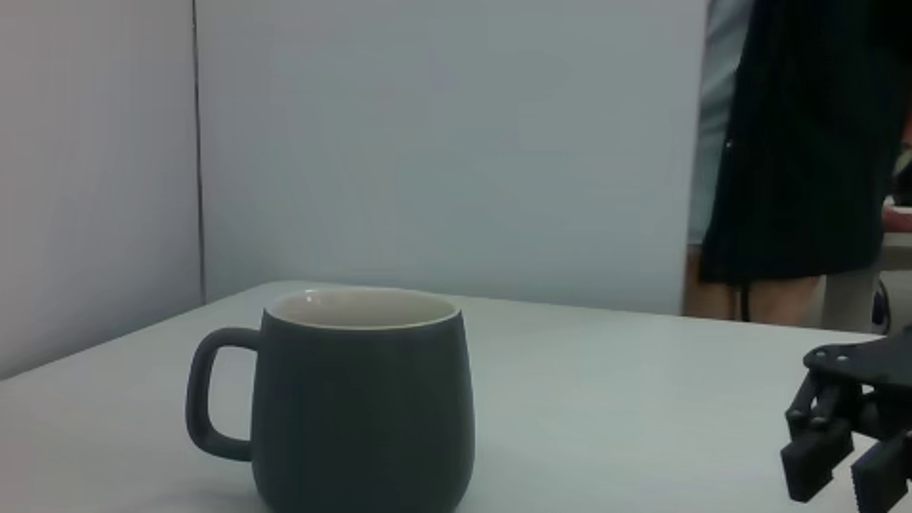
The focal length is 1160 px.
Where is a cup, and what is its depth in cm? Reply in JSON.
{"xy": [359, 410], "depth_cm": 44.5}
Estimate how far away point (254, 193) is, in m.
0.90
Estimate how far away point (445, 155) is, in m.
0.85
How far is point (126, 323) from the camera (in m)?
0.81
